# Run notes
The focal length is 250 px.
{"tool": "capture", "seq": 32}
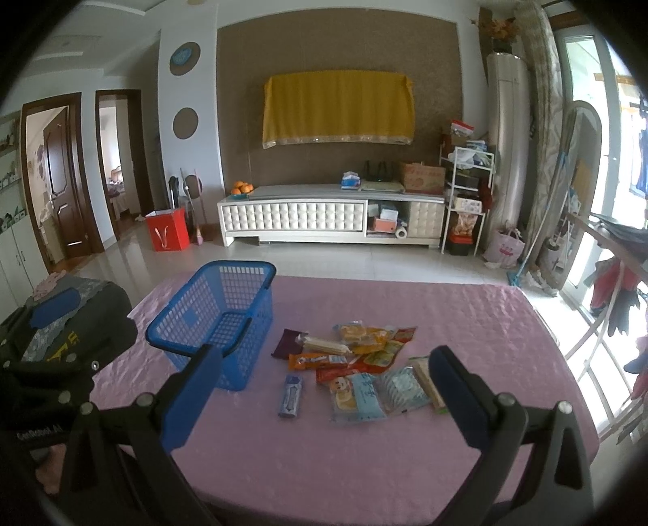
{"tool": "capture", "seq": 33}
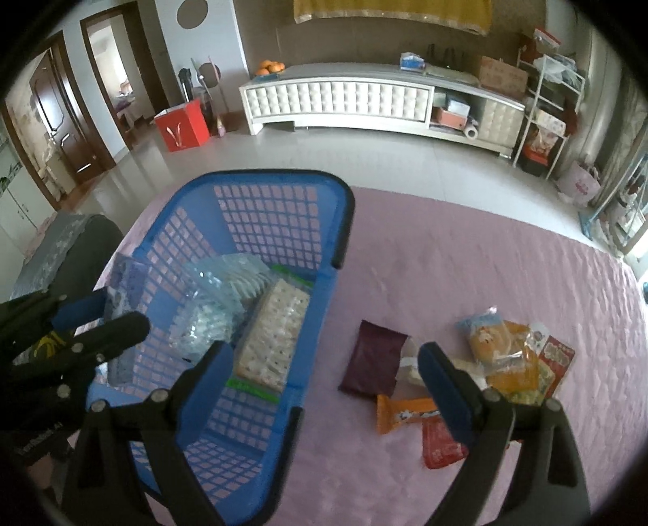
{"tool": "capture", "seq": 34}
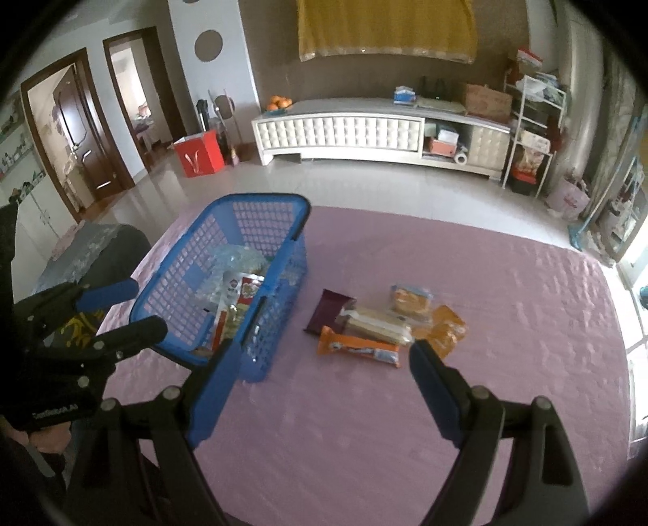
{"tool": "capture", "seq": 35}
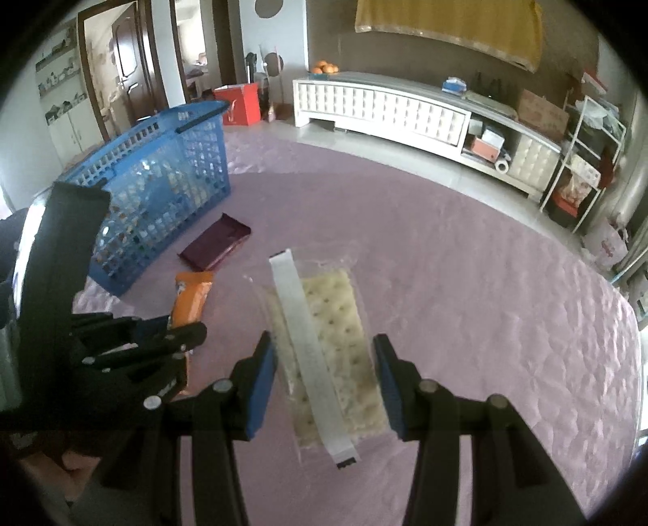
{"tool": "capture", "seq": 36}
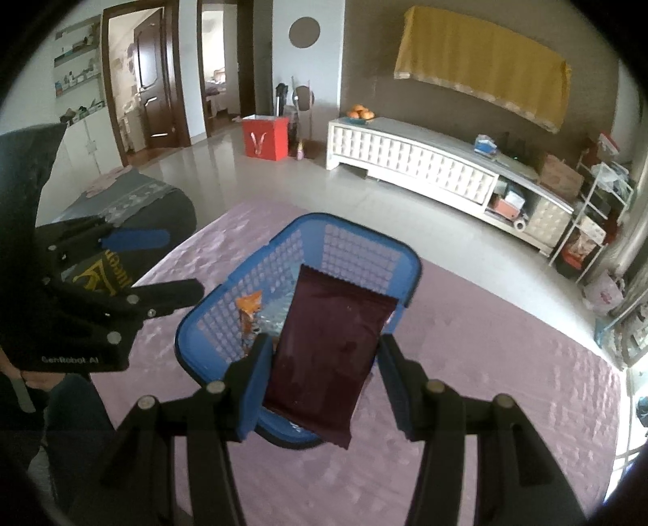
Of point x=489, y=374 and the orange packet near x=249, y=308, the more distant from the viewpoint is point x=489, y=374.
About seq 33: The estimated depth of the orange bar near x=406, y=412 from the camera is 0.6 feet.
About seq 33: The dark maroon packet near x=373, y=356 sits 0.8 feet from the camera.
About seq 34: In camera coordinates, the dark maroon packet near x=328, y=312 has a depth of 1.2 feet.
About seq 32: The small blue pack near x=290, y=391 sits 1.2 feet from the camera.
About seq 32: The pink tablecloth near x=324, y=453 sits 0.9 feet from the camera.
